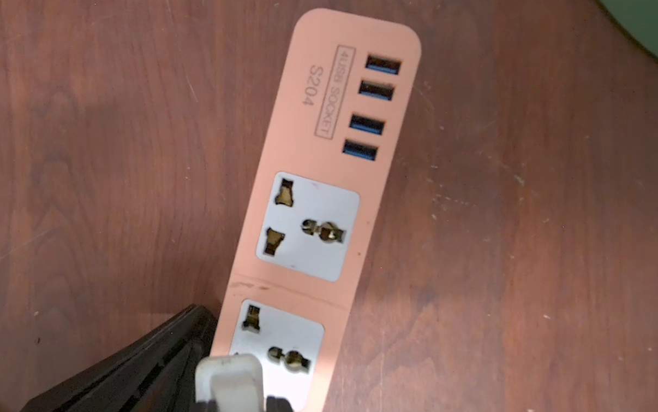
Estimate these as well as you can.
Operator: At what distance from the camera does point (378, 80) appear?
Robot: approximately 18.0 cm
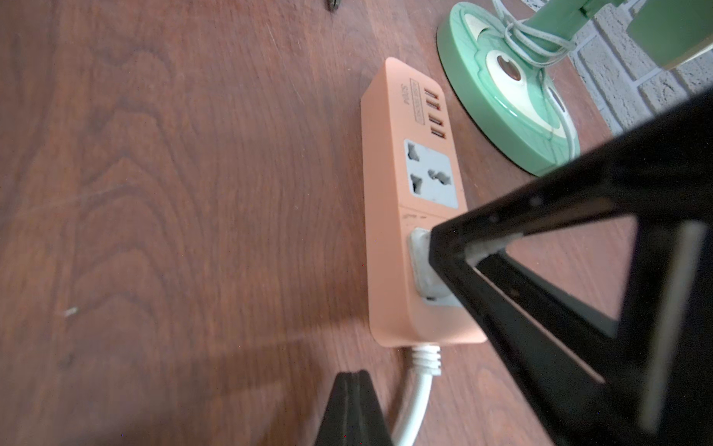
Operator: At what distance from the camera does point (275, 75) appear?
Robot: approximately 14.6 cm
